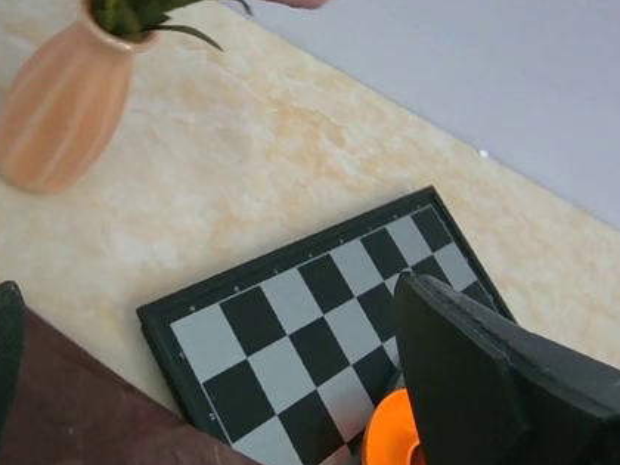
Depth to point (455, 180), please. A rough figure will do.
Close to 637 millimeters.
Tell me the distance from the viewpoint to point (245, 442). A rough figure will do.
Its depth is about 343 millimeters.
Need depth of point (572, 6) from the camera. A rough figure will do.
About 548 millimeters from the camera.
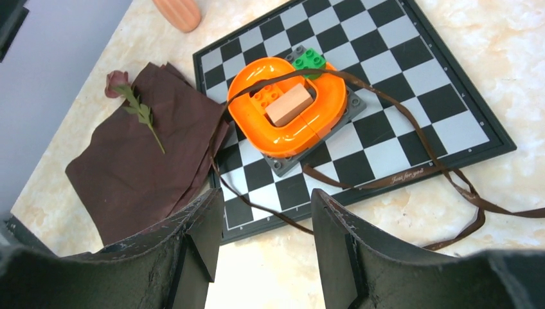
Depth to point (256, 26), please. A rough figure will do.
Close to 427 millimeters.
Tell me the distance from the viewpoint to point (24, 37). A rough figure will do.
Its depth is about 549 millimeters.
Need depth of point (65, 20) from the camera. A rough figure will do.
About 597 millimeters from the camera.
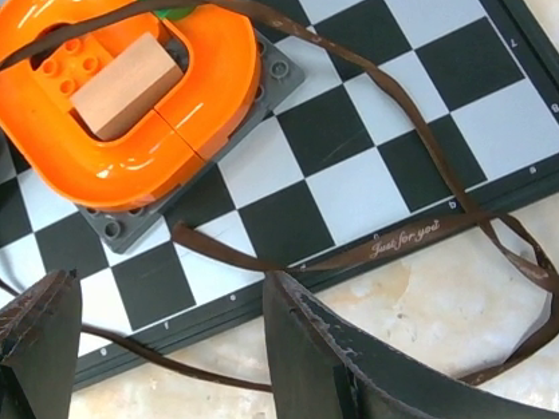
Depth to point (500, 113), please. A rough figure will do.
Close to 275 millimeters.
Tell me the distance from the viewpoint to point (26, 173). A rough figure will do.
Its depth is about 304 millimeters.
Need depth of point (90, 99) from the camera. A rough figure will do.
About 262 millimeters from the camera.
